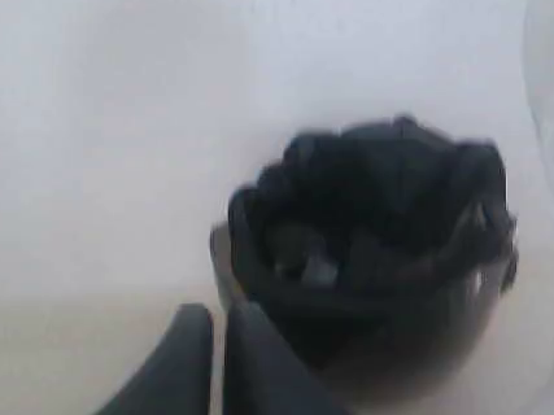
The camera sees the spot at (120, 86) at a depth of 0.582 meters.
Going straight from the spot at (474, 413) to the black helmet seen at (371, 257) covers 0.143 meters.
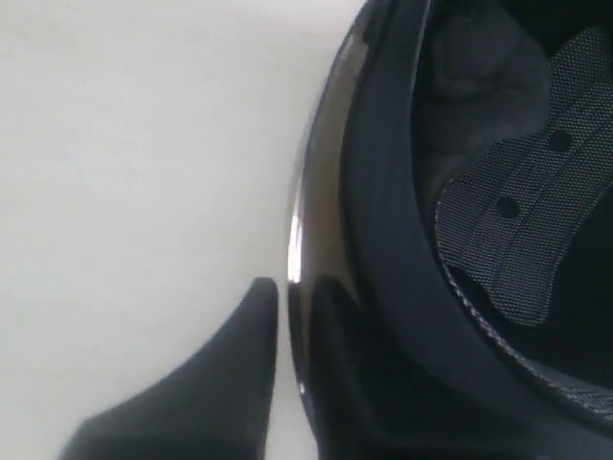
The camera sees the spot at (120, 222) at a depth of 0.239 meters.
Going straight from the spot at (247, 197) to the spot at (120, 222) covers 0.067 meters.
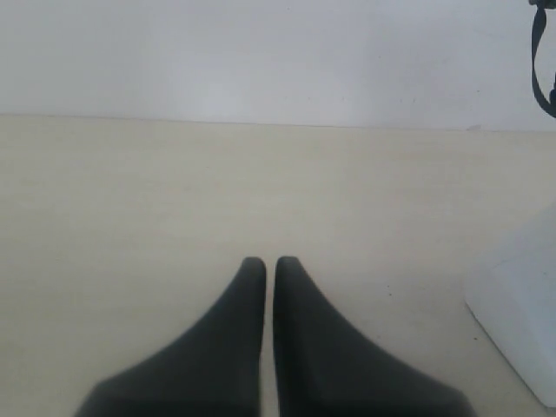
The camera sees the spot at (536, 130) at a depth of 0.728 meters.
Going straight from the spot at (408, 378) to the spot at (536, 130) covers 0.798 meters.
